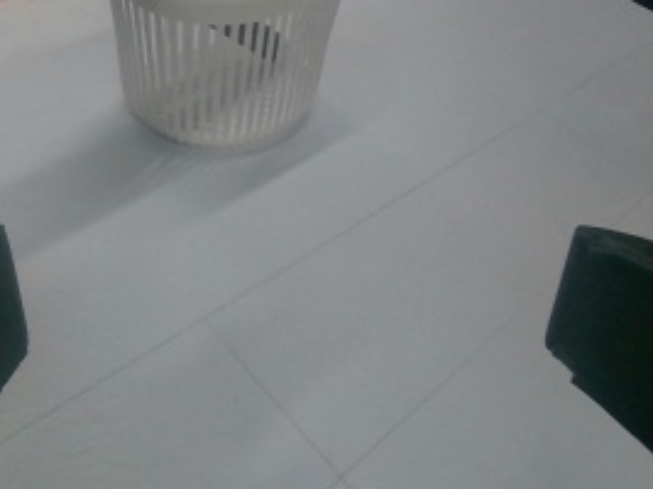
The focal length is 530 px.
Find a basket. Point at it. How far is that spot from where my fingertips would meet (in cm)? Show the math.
Where the fingertips would meet: pixel (275, 270), depth ≈ 10.8 cm
Basket: pixel (223, 64), depth ≈ 26.6 cm
Forward = object depth − fingertip depth = 26.6 − 10.8 = 15.8 cm
Right of the fingertips ≈ -1.9 cm
Down from the fingertips ≈ -11.0 cm
Straight-line distance = √(forward² + right² + down²) = √(15.8² + (-1.9)² + (-11.0)²) = 19.3 cm
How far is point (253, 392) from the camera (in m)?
0.23
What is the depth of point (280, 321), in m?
0.26
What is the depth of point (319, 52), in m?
0.30
